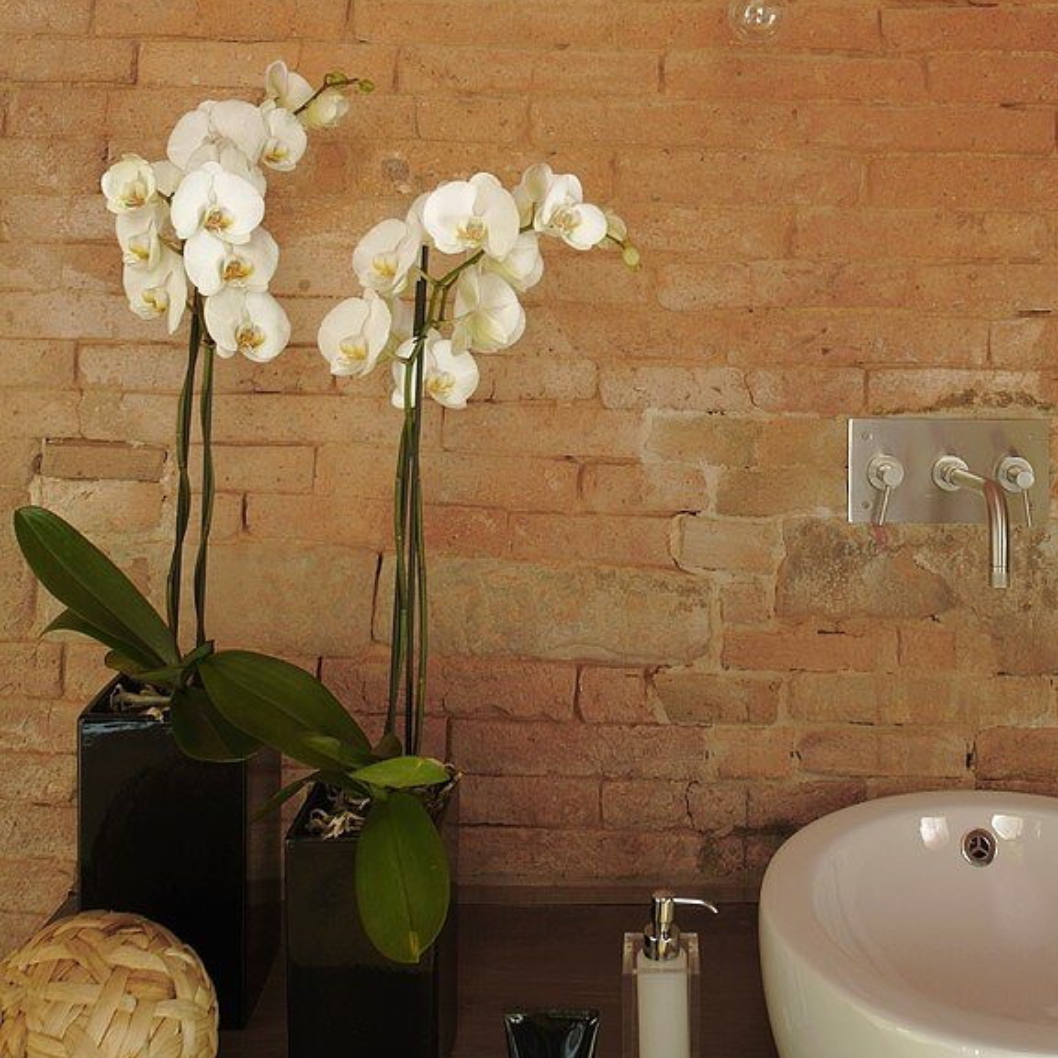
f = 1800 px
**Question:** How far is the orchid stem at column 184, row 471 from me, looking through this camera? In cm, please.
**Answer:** Close to 147.0cm.

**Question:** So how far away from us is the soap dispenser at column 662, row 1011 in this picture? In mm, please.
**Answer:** 1388mm or so.

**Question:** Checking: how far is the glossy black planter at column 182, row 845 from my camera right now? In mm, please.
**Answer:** Maybe 1459mm.

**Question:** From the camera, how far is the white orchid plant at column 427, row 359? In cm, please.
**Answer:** Close to 143.9cm.

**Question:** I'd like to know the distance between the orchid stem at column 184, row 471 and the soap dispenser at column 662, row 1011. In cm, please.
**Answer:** They're about 57.2cm apart.

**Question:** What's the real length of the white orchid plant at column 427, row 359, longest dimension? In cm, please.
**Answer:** Roughly 60.6cm.

